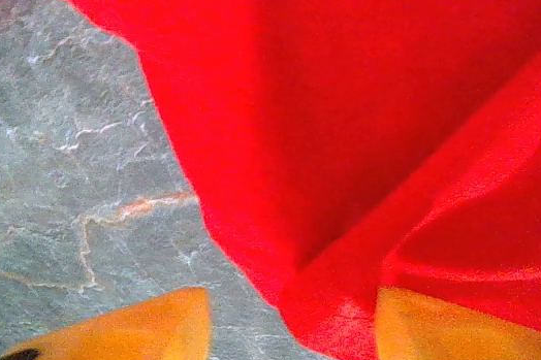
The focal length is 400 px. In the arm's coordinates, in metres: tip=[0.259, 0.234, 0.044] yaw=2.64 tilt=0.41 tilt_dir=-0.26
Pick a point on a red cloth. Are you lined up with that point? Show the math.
Red cloth: pixel (384, 85)
Going straight down, the gripper lands at: (307, 274)
Offset right in the image ≈ 0.011 m
Offset up in the image ≈ 0.047 m
Image right, in the arm's axes = (cos(yaw), sin(yaw)) = (cos(2.64), sin(2.64)) = (-0.877, 0.481)
Image up, in the arm's axes = (-sin(yaw), cos(yaw)) = (-0.481, -0.877)
Move = offset right × image right + offset up × image up = 0.011 × (-0.877, 0.481) + 0.047 × (-0.481, -0.877) = (-0.032, -0.036) m
Target = tip + move = (0.259, 0.234) + (-0.032, -0.036) = (0.227, 0.198) m
Length of the move = √((-0.032)² + (-0.036)²) = 0.048 m
Lined up (within 0.02 m)? 0.048 ≥ 0.02, so no
